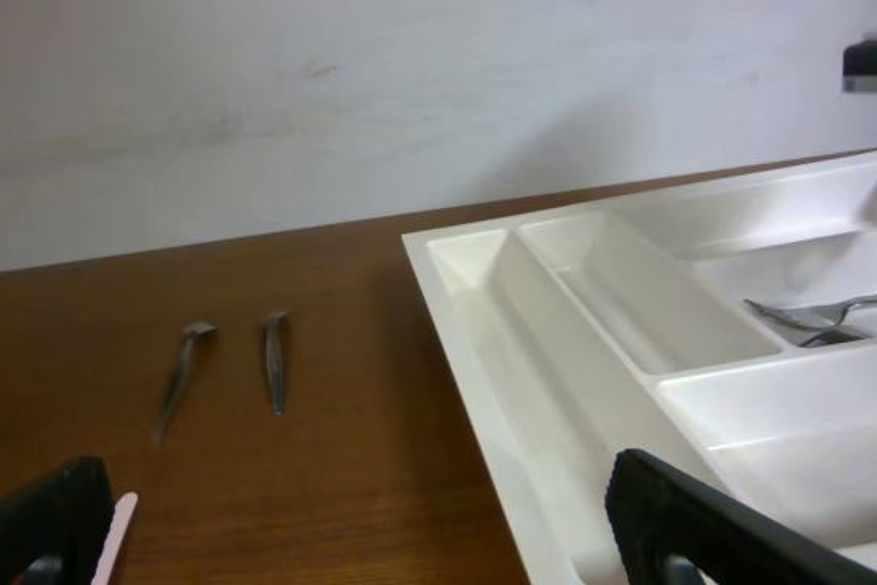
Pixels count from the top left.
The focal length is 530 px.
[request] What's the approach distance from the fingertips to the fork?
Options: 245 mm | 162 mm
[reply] 245 mm
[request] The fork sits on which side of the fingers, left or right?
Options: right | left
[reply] right
